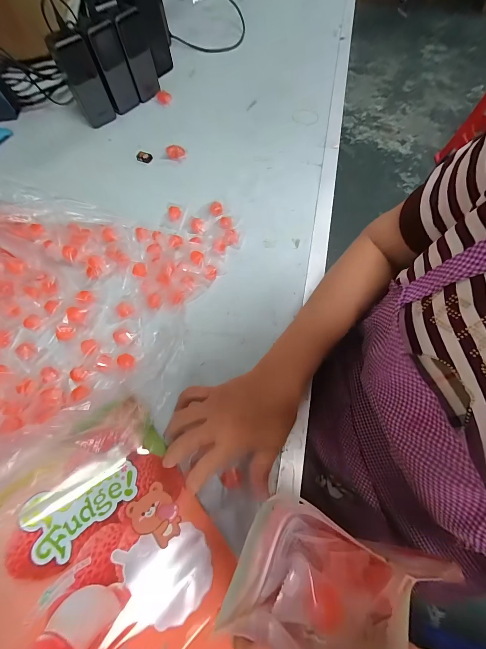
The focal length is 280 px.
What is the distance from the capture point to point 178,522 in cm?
26.9

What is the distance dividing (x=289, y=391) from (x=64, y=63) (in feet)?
2.13

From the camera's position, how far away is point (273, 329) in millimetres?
371

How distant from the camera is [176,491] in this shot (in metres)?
0.28

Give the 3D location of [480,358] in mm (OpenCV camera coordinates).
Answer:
(159, 23, 190)

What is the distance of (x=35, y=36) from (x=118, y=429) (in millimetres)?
1006

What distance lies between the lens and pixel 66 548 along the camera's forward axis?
9.69 inches

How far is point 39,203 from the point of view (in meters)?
0.41

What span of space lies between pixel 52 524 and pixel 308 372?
0.28m

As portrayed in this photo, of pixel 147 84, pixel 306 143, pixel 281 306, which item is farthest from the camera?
pixel 147 84

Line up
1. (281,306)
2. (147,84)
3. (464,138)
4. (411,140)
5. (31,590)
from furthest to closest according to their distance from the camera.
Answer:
(411,140)
(464,138)
(147,84)
(281,306)
(31,590)

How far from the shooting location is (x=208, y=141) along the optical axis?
55.4cm

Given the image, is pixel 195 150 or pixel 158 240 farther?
pixel 195 150

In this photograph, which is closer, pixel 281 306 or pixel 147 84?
pixel 281 306

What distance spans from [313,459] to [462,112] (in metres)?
2.11

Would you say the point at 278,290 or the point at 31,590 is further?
the point at 278,290

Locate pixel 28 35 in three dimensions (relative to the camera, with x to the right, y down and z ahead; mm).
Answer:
(-535, -718, 707)

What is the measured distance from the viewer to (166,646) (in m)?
0.22

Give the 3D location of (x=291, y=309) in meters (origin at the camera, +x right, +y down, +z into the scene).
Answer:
(0.065, -0.020, 0.379)

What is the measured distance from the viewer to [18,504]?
249 mm

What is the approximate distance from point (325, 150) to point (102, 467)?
584 mm

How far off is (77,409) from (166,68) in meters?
0.71

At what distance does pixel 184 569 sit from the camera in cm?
25.0
